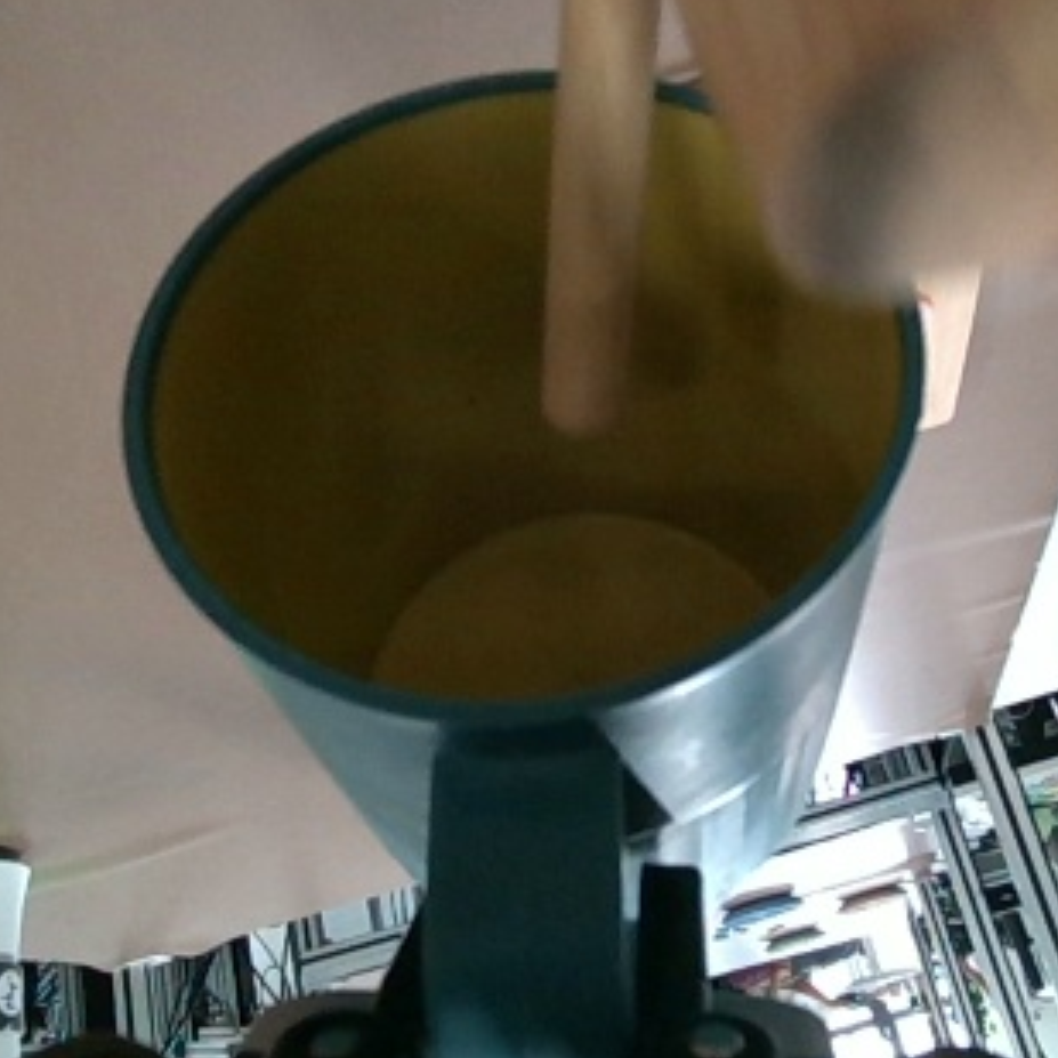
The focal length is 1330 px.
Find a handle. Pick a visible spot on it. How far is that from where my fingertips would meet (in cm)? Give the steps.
Where the fingertips would meet: at (561, 988), depth ≈ 16.4 cm
Handle: at (607, 25), depth ≈ 12.5 cm
Ahead = object depth - fingertip depth = 12.5 - 16.4 = -3.9 cm
Right of the fingertips ≈ 0.7 cm
Down from the fingertips ≈ -10.6 cm
Total distance = √(ahead² + right² + down²) = √((-3.9)² + 0.7² + (-10.6)²) = 11.3 cm
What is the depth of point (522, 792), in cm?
12.1
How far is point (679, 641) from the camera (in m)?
0.208
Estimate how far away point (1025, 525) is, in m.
1.069
